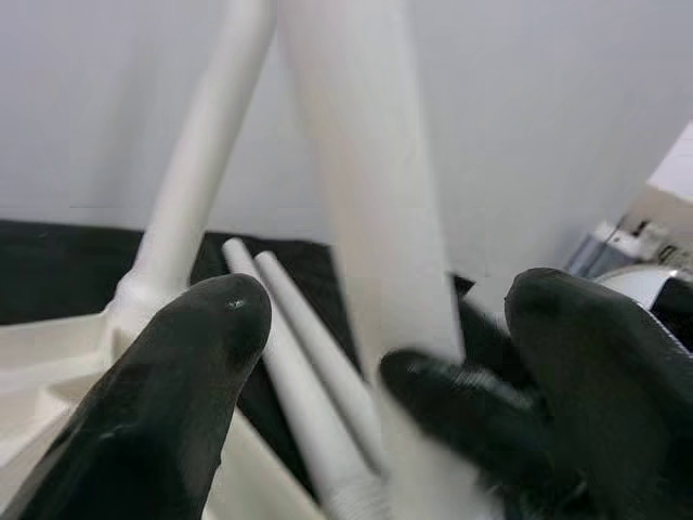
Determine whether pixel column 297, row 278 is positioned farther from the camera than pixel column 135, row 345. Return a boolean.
True
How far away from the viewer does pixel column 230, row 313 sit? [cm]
8.0
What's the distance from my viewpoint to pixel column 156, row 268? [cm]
29.9
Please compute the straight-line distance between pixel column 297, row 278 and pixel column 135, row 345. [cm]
45.7
